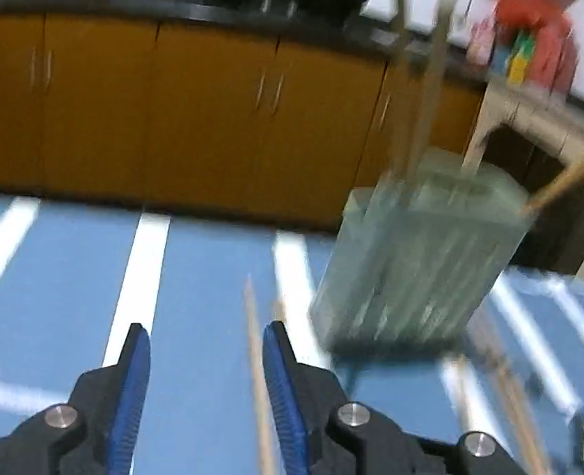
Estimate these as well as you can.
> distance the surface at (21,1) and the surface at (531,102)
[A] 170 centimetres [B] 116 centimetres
A
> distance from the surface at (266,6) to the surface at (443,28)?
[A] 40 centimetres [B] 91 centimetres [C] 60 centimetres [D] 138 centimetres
D
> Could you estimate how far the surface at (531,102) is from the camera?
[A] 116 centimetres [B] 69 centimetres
A
